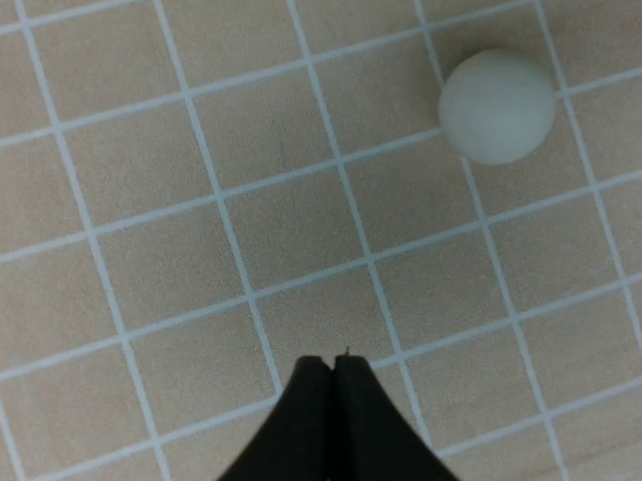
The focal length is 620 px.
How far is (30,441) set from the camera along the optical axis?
0.214 metres

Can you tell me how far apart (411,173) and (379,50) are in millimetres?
50

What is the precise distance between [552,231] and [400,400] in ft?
0.293

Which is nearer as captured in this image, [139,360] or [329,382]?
[329,382]

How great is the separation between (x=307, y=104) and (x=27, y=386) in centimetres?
14.3

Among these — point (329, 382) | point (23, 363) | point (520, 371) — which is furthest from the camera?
point (520, 371)

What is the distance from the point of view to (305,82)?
0.237m

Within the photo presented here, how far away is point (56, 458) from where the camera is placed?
0.215 meters

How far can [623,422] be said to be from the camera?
0.243m

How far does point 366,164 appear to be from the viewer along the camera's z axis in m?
0.238

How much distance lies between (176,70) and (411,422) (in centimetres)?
15.9

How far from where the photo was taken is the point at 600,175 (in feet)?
0.820

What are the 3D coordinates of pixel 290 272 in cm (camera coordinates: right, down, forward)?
(-1.1, 1.2, 23.1)

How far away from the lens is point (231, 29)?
0.772 feet

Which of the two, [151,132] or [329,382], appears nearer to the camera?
[329,382]

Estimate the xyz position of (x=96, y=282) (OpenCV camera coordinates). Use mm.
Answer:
(-81, 15, 221)

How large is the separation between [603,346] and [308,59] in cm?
16.1

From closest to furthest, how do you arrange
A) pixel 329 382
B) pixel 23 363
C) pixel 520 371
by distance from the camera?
1. pixel 329 382
2. pixel 23 363
3. pixel 520 371

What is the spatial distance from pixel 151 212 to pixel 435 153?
0.111 m

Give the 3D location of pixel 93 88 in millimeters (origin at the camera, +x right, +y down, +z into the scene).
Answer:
(-83, -56, 227)

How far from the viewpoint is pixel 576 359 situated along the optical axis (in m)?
0.243

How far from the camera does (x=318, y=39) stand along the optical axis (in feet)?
0.785

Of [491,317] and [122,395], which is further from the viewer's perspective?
[491,317]
